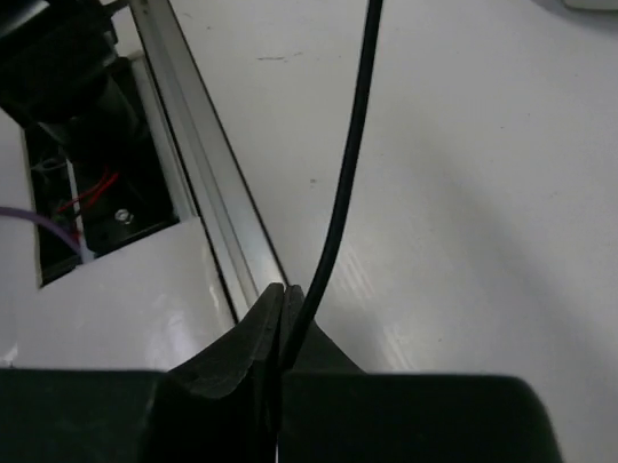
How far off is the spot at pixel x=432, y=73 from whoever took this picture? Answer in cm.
It's 36.7 cm away.
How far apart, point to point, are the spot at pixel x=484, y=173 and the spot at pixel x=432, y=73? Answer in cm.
That's roughly 10.4 cm.
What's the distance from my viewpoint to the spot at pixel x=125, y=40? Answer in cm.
I'd estimate 44.7 cm.
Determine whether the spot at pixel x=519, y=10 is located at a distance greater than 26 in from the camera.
No
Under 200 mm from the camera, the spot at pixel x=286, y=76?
No
